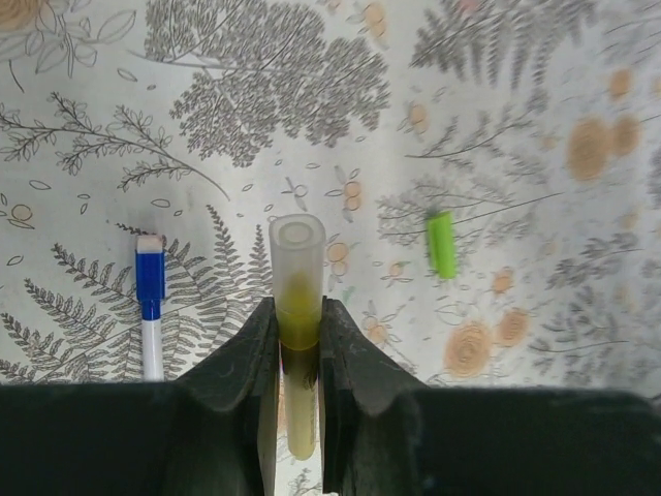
Question: Which is the more faraway one, the point at (200, 283) or the point at (118, 64)? Answer in a sentence.
Answer: For the point at (200, 283) versus the point at (118, 64), the deeper object is the point at (200, 283).

Question: Compute the depth of the point at (587, 372) in camera coordinates. Measure in m. Answer in a sentence.
Answer: The point at (587, 372) has a depth from the camera of 0.374 m.

Question: depth from camera for the point at (612, 406)
Measure in m. Answer in a sentence.
Answer: The point at (612, 406) has a depth from the camera of 0.034 m.

Question: Quick one: depth of the point at (501, 28)? Measure in m. Answer in a sentence.
Answer: In camera coordinates, the point at (501, 28) has a depth of 0.283 m.

Question: Distance of the point at (650, 164) relative to the point at (612, 406)? Measure in m. Answer in a sentence.
Answer: The straight-line distance between the point at (612, 406) and the point at (650, 164) is 0.415 m.

